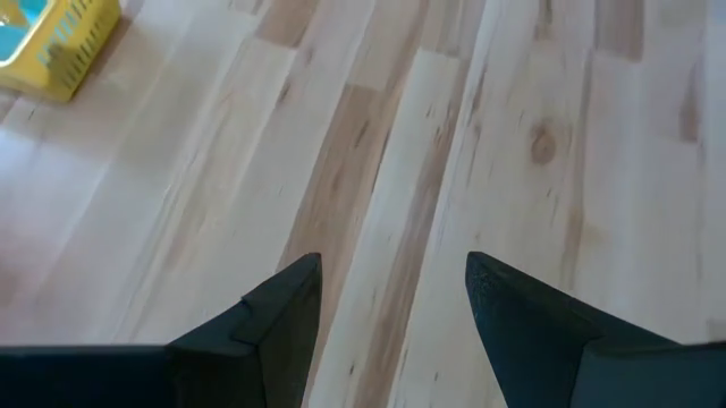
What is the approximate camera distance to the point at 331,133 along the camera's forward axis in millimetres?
265

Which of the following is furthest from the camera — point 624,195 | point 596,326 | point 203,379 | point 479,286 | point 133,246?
point 624,195

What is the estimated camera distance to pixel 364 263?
0.237 m

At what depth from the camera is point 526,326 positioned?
7.4 centimetres

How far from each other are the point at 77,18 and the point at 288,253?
217 millimetres

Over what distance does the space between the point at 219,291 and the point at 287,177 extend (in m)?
0.086

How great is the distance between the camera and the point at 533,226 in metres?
0.248

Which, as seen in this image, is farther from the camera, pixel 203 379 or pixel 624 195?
pixel 624 195

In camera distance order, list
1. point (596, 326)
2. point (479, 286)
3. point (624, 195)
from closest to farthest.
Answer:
point (596, 326), point (479, 286), point (624, 195)

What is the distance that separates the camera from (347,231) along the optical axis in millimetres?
243

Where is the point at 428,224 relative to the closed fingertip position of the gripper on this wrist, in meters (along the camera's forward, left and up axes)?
(0.136, -0.032, 0.007)

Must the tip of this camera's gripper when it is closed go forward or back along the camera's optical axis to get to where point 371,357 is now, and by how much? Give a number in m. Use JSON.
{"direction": "forward", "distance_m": 0.110}

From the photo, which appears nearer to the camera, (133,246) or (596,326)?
(596,326)

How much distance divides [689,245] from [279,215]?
0.278 m

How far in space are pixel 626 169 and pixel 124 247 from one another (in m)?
0.349

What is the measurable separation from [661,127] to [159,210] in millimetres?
367

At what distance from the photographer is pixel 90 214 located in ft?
0.789

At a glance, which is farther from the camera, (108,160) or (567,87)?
(567,87)

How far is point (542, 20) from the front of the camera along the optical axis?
0.302m

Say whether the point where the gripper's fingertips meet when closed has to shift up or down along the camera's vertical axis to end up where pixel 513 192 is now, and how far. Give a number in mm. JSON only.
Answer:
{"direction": "up", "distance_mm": 30}

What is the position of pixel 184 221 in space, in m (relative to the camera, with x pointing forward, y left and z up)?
(0.241, 0.120, -0.009)

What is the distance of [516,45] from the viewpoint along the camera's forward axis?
293mm

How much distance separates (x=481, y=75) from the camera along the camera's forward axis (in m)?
0.283

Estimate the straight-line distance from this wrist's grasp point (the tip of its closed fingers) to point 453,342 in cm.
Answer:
13.8

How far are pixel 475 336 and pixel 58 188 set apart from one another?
0.955 ft

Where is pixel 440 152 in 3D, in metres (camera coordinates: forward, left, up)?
(0.262, -0.054, 0.039)

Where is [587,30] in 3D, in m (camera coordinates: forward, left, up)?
(0.300, -0.183, 0.147)
